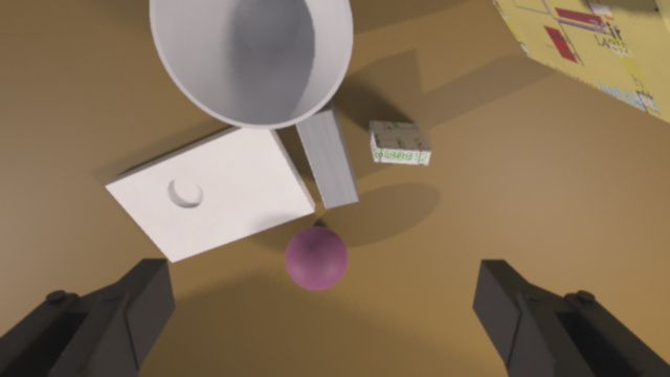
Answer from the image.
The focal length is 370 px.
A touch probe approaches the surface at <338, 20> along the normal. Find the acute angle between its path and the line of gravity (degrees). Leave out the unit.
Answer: 62
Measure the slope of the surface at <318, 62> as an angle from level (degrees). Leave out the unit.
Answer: 61
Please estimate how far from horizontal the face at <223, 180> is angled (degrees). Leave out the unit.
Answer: 0
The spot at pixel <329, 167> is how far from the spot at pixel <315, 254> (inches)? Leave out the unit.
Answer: 3.1
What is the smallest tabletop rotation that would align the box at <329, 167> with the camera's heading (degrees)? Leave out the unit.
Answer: 15
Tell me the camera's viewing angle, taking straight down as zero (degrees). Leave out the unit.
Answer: 31
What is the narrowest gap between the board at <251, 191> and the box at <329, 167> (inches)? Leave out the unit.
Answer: 0.6
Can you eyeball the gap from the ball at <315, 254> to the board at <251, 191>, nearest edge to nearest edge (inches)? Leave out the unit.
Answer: 0.5
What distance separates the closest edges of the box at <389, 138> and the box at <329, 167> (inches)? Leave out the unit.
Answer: 0.8
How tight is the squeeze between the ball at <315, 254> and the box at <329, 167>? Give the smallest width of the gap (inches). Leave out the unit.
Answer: 1.2
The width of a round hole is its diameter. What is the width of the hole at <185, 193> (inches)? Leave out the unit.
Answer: 1.2
